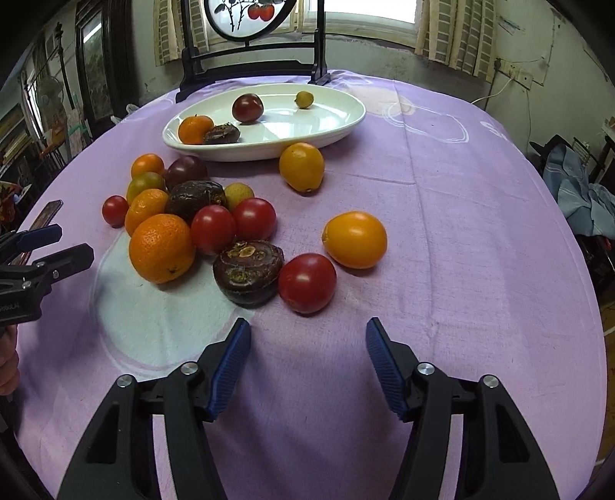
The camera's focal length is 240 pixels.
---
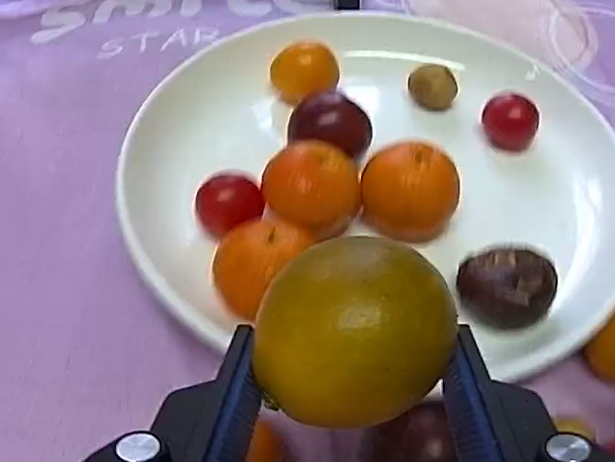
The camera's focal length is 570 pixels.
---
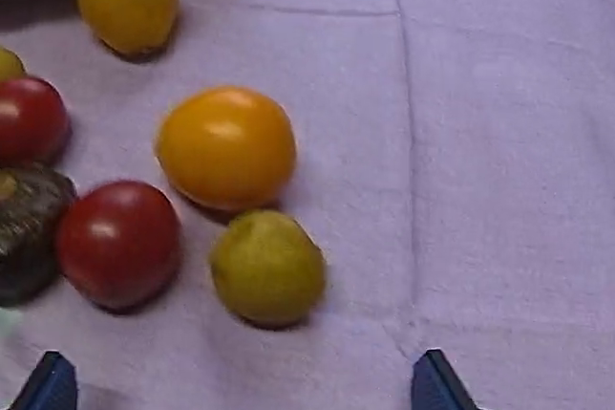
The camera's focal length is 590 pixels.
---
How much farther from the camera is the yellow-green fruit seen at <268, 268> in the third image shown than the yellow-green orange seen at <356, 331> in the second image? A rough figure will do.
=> 4 centimetres
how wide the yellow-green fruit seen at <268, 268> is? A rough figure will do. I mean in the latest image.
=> 3 centimetres
